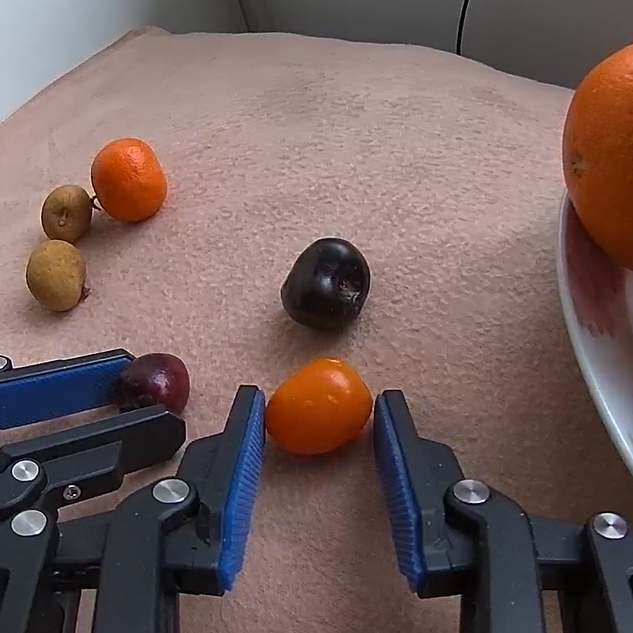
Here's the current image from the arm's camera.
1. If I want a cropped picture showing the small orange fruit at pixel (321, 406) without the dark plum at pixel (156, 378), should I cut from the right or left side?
left
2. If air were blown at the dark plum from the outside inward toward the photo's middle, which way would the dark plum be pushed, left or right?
right
